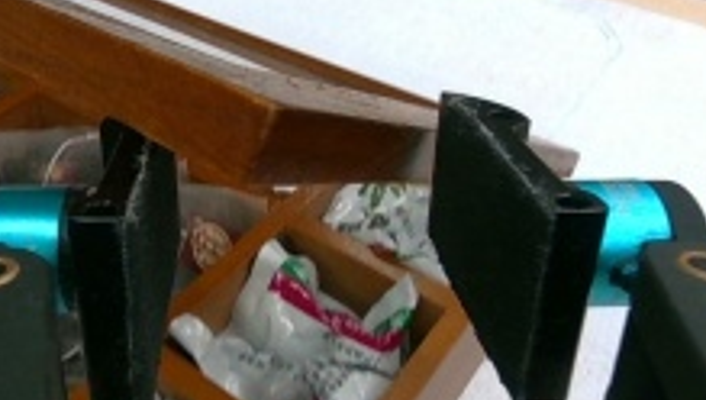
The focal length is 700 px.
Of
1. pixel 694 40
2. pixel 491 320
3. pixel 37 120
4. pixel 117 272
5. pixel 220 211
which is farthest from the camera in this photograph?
pixel 694 40

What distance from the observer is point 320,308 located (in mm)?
198

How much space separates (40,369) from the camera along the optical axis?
0.190ft

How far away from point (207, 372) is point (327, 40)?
0.262 meters

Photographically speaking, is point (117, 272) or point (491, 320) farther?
point (491, 320)

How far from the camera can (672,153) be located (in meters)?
0.338

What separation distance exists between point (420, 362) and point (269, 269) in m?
0.051

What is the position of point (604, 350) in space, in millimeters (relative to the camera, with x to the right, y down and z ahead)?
(85, 52, 257)

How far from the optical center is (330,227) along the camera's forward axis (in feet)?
0.711

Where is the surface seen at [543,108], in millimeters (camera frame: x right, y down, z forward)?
(91, -45, 361)

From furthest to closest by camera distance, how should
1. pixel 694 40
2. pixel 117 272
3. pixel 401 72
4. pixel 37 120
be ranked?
pixel 694 40 > pixel 401 72 > pixel 37 120 > pixel 117 272

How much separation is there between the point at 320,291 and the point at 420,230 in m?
0.036

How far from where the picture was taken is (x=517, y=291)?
0.091 metres

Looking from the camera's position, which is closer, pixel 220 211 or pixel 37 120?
pixel 220 211

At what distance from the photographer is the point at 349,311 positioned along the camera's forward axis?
21.3cm

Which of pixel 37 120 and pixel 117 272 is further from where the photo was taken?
pixel 37 120

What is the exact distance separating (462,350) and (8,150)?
0.172m

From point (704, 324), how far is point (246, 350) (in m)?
0.136

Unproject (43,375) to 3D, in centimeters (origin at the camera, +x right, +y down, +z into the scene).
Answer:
(-2.7, 1.5, 5.7)

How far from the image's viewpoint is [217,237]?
8.36 inches

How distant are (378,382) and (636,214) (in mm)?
105

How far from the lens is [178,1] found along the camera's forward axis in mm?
434

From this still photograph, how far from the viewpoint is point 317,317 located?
0.644ft
